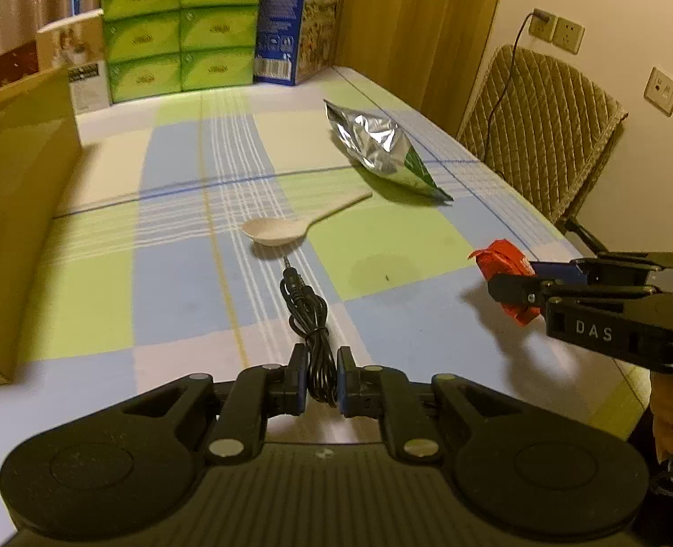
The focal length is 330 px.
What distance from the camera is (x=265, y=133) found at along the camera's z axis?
392 mm

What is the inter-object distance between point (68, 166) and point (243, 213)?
0.793ft

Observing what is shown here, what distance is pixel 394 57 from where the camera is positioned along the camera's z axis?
719mm

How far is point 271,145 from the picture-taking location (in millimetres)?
373

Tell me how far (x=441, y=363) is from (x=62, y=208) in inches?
14.85

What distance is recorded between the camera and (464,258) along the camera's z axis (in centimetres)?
28.6

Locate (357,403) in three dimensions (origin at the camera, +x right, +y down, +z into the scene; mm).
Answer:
(6, 39, 95)

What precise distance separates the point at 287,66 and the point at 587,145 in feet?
2.225

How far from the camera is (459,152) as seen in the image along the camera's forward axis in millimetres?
449

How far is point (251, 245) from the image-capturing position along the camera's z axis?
0.847 feet

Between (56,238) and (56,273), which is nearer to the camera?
(56,273)

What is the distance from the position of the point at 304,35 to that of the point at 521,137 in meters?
0.604

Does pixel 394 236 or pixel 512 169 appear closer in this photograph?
pixel 394 236

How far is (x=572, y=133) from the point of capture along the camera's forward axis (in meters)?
0.593

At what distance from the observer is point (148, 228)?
0.830 ft

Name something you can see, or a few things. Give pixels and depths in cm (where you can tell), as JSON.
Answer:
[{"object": "silver-green foil bag", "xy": [382, 150], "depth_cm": 32.8}, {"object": "pale spoon", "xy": [285, 226], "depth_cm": 27.5}, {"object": "quilted chair", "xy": [540, 136], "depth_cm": 67.8}, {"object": "coiled black cable", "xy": [307, 310]}]

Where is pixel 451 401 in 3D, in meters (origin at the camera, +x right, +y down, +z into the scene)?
(0.030, 0.033, 0.078)

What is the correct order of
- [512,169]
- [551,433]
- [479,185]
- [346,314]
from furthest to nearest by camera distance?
[512,169], [479,185], [346,314], [551,433]
